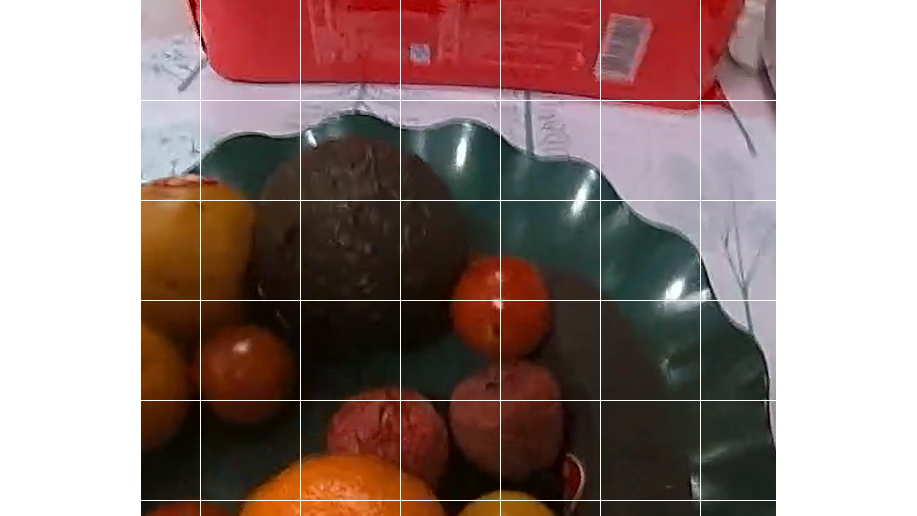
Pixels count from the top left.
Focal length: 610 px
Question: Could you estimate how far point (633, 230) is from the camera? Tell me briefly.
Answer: The depth is 21.4 centimeters.

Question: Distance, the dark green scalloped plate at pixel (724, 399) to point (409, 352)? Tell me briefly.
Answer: Looks like 9.9 centimeters.

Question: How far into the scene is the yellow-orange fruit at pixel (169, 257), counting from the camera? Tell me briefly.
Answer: Roughly 14.9 centimeters.

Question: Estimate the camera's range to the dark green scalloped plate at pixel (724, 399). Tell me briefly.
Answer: Depth: 17.2 centimeters.

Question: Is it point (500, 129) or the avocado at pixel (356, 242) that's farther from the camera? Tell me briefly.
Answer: Probably point (500, 129).

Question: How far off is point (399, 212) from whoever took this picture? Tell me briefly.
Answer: Maybe 15.4 centimeters.

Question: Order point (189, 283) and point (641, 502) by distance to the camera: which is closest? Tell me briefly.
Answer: Point (641, 502) is in front.

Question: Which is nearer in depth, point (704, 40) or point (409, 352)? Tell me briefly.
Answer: It looks like point (409, 352) is nearer.

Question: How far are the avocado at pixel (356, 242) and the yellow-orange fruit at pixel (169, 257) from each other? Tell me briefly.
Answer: It's about 5.2 centimeters.

